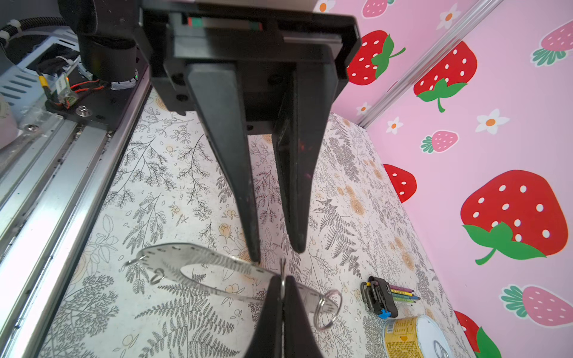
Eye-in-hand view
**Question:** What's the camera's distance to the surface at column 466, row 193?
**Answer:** Approx. 21.2 in.

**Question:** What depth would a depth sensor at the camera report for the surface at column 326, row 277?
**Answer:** Approx. 13.1 in.

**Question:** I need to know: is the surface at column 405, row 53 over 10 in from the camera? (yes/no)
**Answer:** Yes.

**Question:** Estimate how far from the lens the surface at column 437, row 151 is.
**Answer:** Approx. 24.4 in.

